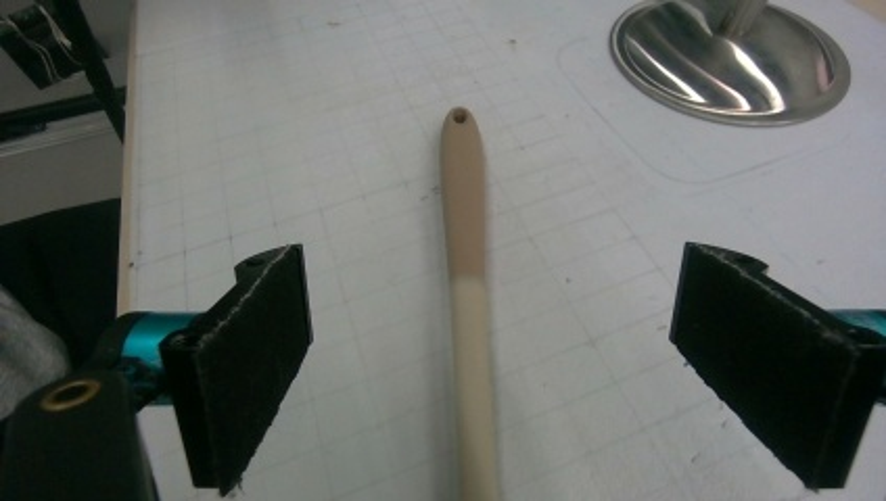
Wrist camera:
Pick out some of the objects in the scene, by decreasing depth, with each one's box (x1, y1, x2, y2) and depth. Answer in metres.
round metal stand base: [610, 0, 850, 125]; 0.279 m
wooden handle: [441, 109, 499, 501]; 0.233 m

